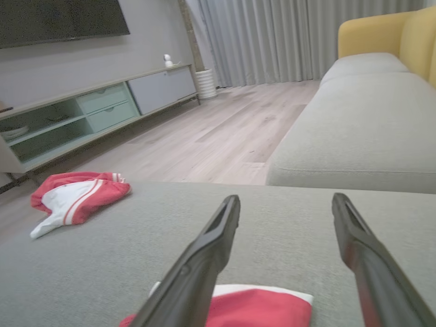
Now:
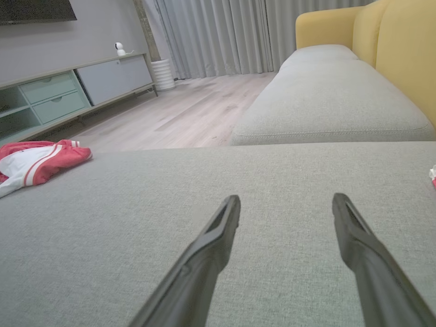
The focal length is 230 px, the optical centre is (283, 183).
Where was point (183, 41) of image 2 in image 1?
[226, 51]
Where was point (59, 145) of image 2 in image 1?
[100, 180]
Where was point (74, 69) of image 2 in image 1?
[126, 81]
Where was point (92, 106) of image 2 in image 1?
[140, 116]
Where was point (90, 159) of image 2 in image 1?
[129, 193]
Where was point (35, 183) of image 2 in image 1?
[73, 223]
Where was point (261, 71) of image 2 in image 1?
[300, 79]
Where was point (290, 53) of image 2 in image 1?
[332, 62]
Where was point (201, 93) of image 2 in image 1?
[240, 102]
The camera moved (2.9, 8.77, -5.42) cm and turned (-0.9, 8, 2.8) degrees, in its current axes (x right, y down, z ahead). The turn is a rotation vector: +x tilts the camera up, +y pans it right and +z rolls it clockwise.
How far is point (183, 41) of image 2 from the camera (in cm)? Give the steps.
Same point in image 1: (226, 51)
Lens distortion: small
Without the rotation = (226, 51) rotated by (0.9, -8, -2.8) degrees = (183, 43)
Parallax in y = 43 - 41 = 2 px, too small to triangulate
Estimated depth: about 350.5 cm
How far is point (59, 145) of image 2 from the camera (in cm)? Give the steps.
Same point in image 1: (100, 180)
Lens distortion: too large to triangulate
Estimated depth: about 47.1 cm
